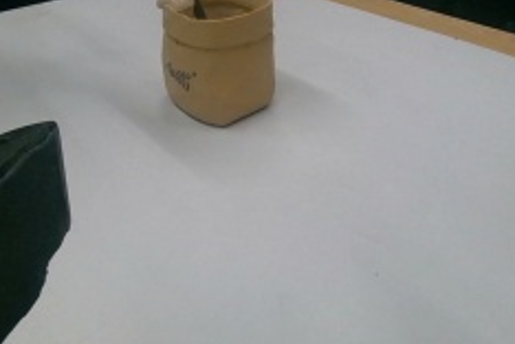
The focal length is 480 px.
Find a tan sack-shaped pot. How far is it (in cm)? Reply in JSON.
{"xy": [218, 49], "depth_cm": 30.1}
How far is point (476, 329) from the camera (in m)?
0.194
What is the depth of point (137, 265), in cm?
22.8
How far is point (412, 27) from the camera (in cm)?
47.4
